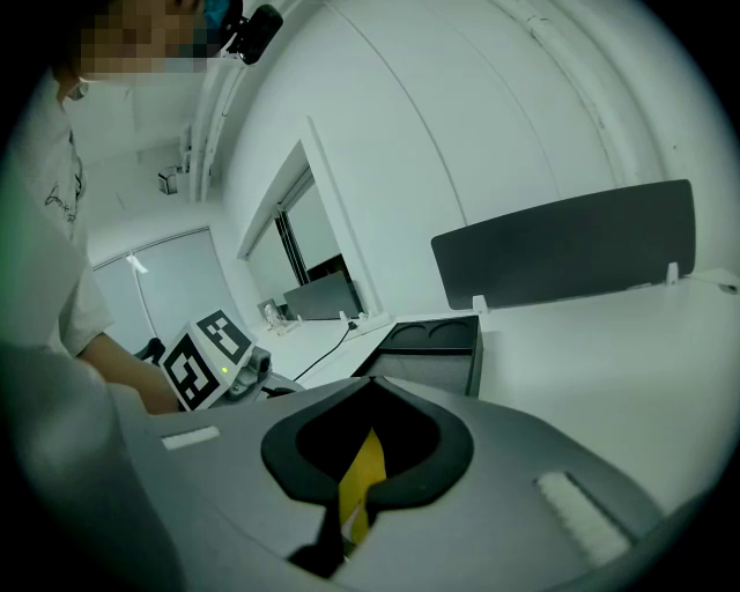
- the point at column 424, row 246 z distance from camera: 61.4 centimetres
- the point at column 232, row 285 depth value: 211.3 centimetres
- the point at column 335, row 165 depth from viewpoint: 70.5 centimetres
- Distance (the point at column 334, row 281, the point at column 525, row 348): 76.4 centimetres
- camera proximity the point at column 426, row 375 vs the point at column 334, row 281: The point at column 426, row 375
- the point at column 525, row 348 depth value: 27.3 centimetres
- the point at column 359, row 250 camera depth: 79.8 centimetres
